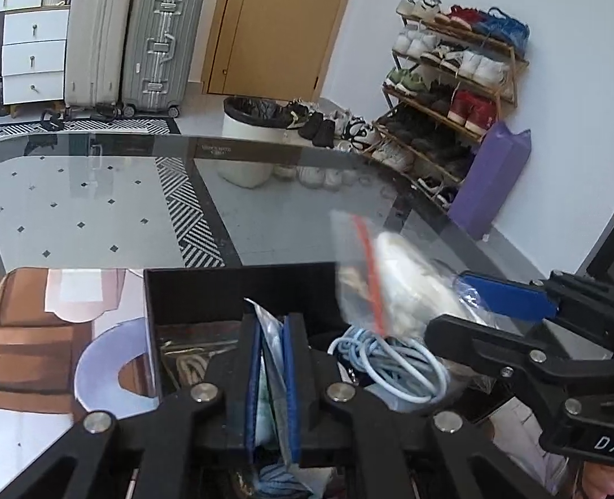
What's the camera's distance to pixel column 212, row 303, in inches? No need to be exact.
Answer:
approximately 7in
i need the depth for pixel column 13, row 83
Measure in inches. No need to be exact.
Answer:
approximately 42in
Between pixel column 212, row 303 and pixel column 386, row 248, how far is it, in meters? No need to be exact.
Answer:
approximately 0.09m
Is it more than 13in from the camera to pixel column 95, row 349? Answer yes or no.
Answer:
no
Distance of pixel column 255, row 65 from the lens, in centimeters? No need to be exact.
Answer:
approximately 213cm
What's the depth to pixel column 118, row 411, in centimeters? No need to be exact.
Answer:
approximately 16cm
